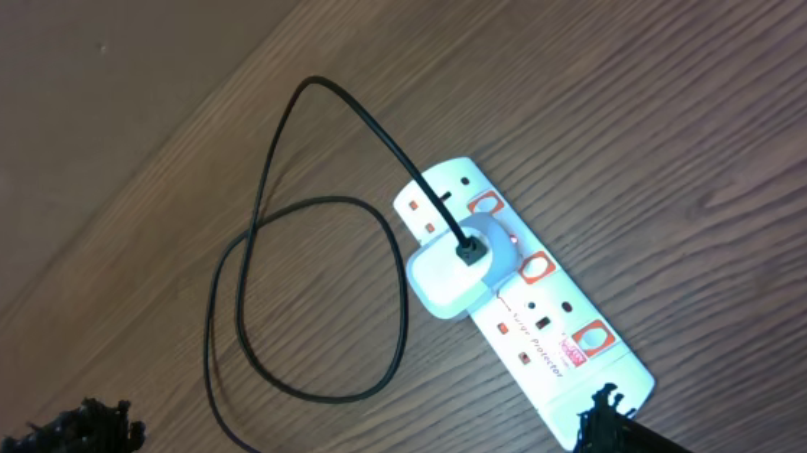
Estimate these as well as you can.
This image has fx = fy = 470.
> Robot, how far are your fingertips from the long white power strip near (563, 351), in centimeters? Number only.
22.5
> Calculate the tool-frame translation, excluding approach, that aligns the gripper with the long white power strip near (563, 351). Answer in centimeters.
right by 12.4, down by 9.7
